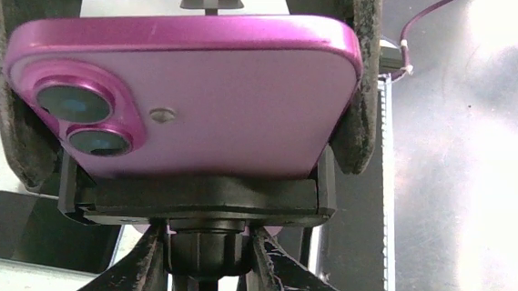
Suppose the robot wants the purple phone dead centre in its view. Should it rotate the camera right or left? Left.
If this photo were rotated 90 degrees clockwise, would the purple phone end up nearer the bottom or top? Top.
